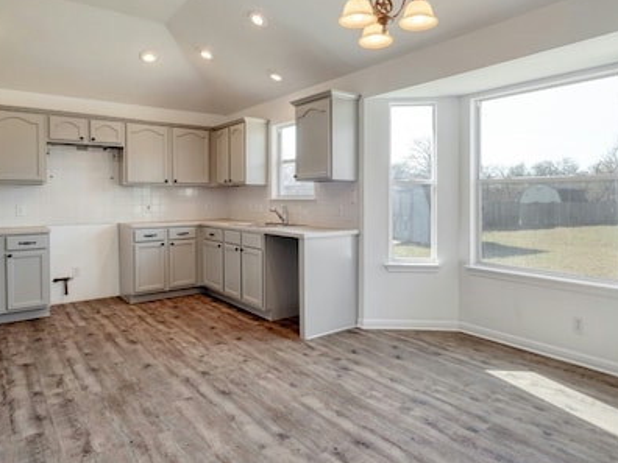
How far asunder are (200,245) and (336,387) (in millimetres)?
3309

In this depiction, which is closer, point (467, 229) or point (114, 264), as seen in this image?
point (467, 229)

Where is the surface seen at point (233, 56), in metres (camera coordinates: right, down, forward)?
(-0.82, -1.92, 4.72)

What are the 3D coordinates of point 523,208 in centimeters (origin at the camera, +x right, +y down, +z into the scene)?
(183, -20, 360)

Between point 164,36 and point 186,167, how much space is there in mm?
1714

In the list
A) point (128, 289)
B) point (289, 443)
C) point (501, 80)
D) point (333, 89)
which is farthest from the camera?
point (128, 289)

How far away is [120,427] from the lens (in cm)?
260

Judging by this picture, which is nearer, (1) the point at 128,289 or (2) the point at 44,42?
(2) the point at 44,42

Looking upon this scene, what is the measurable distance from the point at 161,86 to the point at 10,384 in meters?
3.74

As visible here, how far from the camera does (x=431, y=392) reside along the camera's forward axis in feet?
9.51

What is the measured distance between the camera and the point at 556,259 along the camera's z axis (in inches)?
134

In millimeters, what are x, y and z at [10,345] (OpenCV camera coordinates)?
(-2563, 966, 4052)

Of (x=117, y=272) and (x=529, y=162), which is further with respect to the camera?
(x=117, y=272)

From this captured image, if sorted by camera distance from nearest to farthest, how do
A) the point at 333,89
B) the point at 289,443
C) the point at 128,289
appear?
the point at 289,443 < the point at 333,89 < the point at 128,289

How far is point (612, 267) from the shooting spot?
3.10 meters

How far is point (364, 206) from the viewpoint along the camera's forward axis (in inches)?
166

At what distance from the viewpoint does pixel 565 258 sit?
3358mm

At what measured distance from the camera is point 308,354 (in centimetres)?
365

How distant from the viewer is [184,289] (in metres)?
5.84

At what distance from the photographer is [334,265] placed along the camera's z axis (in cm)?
418

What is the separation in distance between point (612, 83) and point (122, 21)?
4.60 meters

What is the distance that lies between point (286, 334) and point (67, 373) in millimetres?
1741

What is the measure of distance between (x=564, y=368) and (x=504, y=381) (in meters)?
0.56
